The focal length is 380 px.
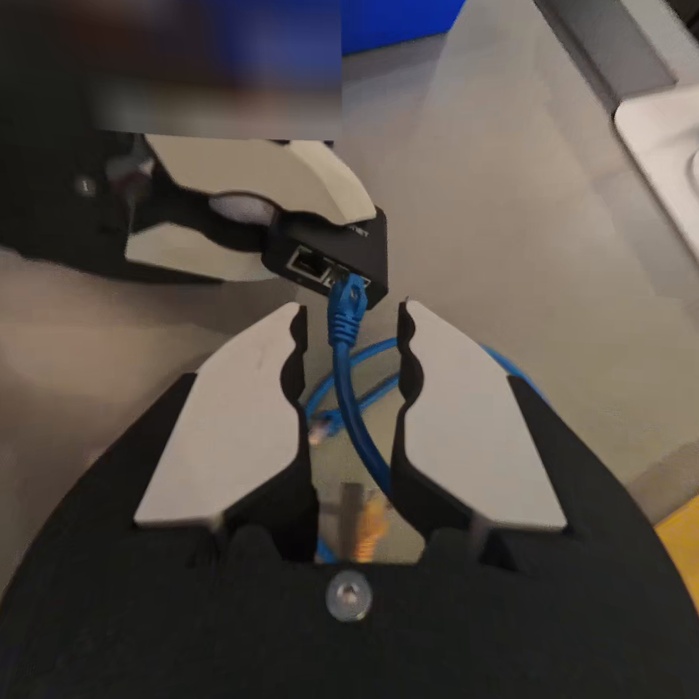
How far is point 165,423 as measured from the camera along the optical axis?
0.262ft

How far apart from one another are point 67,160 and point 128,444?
88 millimetres

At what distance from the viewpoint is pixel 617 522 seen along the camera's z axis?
0.205ft

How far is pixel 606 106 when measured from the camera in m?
0.369

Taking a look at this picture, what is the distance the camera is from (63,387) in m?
0.234

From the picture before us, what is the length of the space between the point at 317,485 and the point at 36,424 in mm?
172

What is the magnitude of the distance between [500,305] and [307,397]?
0.549 ft

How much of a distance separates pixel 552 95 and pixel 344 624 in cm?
47.0

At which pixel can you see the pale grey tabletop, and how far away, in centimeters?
(511, 226), 31.5 centimeters

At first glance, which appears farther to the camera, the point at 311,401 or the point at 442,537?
the point at 311,401

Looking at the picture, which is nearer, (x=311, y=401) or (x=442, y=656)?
(x=442, y=656)

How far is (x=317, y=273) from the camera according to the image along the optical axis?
15.4 centimetres

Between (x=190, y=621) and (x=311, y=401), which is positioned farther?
(x=311, y=401)

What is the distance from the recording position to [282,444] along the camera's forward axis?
0.075 metres

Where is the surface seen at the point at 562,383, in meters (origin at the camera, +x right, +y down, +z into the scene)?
(0.163, 0.025, 0.286)

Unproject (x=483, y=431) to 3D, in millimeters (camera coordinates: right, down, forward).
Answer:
(28, 17, 78)

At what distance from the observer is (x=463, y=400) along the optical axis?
0.086 meters

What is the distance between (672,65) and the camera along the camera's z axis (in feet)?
1.317
